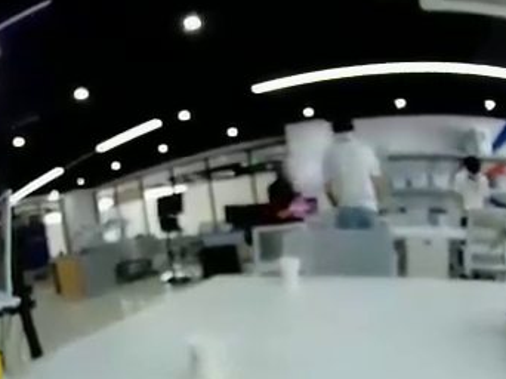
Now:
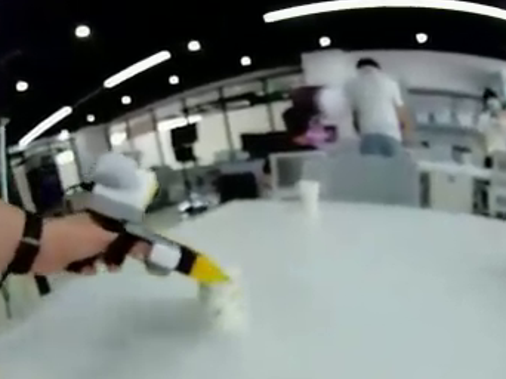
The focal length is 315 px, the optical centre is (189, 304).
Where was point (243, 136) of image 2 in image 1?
[226, 208]
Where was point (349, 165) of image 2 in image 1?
[328, 239]
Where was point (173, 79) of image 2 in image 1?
[163, 147]
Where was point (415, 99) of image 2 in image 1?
[392, 166]
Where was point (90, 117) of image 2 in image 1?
[80, 180]
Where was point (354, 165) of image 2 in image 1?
[332, 238]
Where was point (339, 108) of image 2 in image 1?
[319, 181]
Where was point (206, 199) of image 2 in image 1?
[188, 270]
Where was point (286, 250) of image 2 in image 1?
[266, 325]
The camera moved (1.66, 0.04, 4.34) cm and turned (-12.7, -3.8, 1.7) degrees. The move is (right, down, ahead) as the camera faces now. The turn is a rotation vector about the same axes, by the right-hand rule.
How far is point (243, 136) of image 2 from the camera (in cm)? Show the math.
Match in image 1: (226, 208)
Lens distortion: too large to triangulate
Depth ~ 441.2 cm
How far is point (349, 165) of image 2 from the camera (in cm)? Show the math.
Match in image 1: (328, 239)
Lens distortion: too large to triangulate
Depth ~ 92.3 cm
